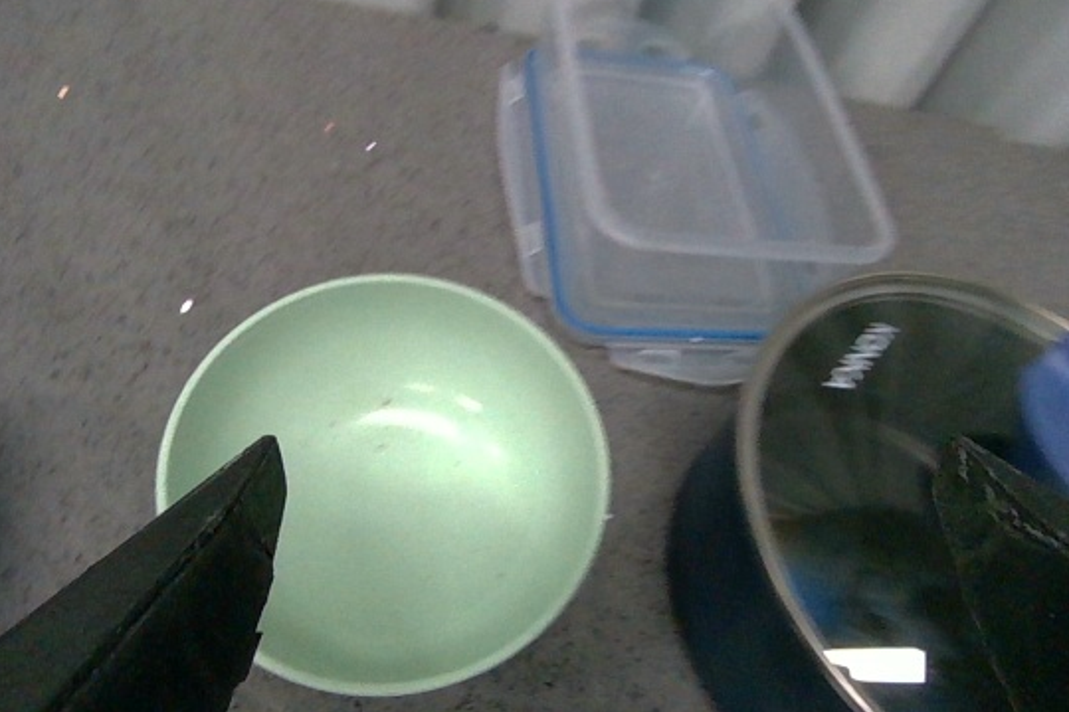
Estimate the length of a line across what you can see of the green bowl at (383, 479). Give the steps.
True span ≈ 13.0 cm
Opposite edges: (276, 301), (508, 658)
Span in pixels = √((508 − 276)² + (658 − 301)²) = 426 px
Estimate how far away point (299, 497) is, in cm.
27.2
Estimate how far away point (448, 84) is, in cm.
44.3
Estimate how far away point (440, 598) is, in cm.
26.2
